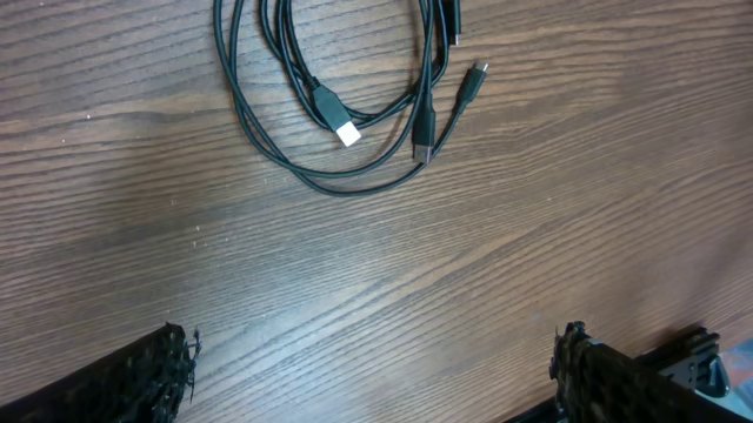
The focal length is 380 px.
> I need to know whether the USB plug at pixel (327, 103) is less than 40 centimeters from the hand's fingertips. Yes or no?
Yes
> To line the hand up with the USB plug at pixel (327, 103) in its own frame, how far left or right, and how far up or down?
3.2 centimeters left / 2.7 centimeters up
